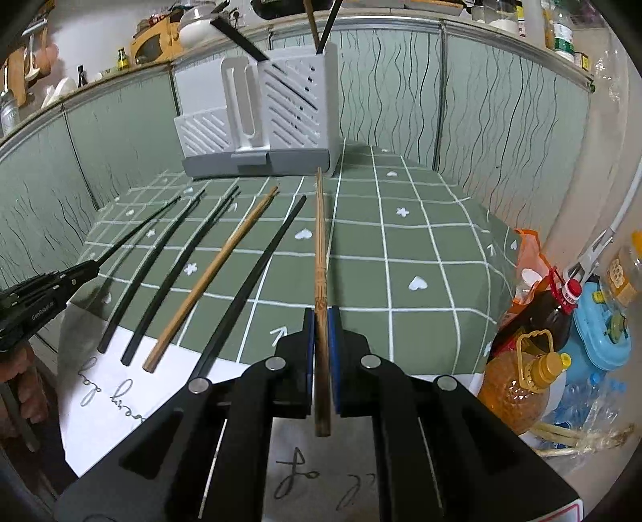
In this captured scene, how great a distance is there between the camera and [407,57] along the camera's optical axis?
0.409 metres

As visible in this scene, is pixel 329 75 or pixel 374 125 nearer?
pixel 329 75

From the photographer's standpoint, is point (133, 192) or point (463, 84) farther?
point (463, 84)

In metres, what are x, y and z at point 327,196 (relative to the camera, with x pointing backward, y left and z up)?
(-0.277, -0.011, 0.069)

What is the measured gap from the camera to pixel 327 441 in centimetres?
10.4

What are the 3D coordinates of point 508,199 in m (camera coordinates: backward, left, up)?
(-0.516, -0.521, 0.157)

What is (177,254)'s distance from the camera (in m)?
0.220

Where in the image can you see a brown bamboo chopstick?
(320, 241)

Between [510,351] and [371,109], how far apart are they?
24.24 inches

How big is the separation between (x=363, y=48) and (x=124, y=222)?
62.2cm

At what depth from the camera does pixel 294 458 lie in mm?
95

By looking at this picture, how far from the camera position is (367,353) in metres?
0.089

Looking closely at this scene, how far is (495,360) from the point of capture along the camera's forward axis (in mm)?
323

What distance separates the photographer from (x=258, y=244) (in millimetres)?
221

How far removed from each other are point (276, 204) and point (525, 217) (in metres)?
0.693

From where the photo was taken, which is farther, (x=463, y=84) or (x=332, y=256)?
(x=463, y=84)

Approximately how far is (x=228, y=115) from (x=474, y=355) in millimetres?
378

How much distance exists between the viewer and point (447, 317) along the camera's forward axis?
154 mm
